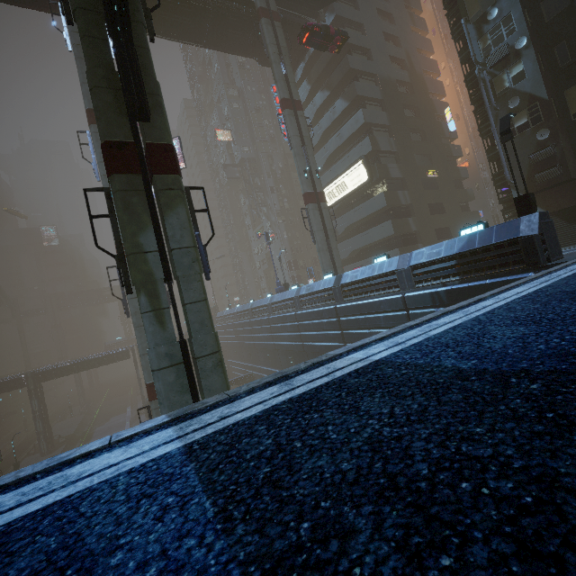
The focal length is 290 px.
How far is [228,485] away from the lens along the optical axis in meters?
1.67

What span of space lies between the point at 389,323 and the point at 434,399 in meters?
15.6

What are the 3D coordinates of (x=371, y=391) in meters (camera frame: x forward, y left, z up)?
(2.58, -0.75, -0.92)

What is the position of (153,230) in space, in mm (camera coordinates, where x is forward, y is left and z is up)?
(9148, 4274, 1815)

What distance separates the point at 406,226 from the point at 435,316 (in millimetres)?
27503

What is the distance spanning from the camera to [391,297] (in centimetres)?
1644

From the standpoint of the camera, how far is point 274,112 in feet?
193

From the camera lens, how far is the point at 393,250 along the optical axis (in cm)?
2970

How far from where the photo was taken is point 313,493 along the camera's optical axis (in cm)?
143

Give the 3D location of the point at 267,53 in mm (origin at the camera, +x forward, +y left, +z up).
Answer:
(26672, 1875, 21713)

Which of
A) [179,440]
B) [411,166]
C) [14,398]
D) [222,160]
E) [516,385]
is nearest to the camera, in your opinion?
[516,385]

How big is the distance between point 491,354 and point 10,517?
4.00m

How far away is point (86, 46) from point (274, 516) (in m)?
13.3

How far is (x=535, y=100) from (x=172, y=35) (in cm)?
3167

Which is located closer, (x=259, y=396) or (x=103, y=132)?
(x=259, y=396)

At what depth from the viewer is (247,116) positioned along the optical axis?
56719 millimetres

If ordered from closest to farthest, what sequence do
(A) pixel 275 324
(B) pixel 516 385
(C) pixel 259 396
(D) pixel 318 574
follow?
(D) pixel 318 574 < (B) pixel 516 385 < (C) pixel 259 396 < (A) pixel 275 324

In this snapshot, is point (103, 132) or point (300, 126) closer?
point (103, 132)

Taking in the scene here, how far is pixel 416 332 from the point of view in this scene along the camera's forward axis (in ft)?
14.9

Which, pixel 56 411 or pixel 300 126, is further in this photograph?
pixel 56 411

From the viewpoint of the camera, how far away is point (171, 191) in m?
9.61

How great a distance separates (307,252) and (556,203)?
4148cm

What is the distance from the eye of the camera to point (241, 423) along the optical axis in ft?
8.41
